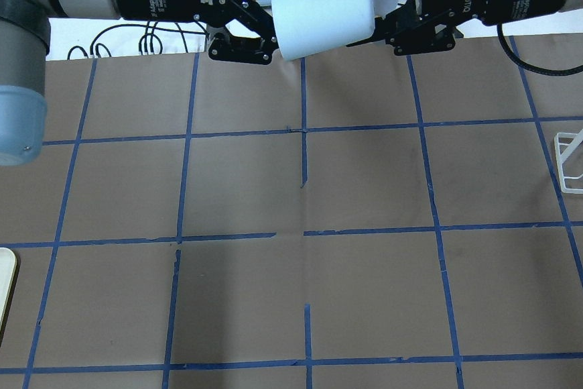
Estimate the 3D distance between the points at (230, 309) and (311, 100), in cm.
48.6
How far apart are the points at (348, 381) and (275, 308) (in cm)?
17.5
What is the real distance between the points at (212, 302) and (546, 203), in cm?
64.7
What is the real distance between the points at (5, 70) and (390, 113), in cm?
78.0
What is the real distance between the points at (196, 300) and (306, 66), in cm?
57.3
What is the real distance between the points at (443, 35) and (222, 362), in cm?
59.3
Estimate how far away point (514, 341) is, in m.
0.779
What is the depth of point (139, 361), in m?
0.801
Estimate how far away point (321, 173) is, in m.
0.937
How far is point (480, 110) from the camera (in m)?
0.977
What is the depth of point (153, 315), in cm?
83.4
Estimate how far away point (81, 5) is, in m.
0.369
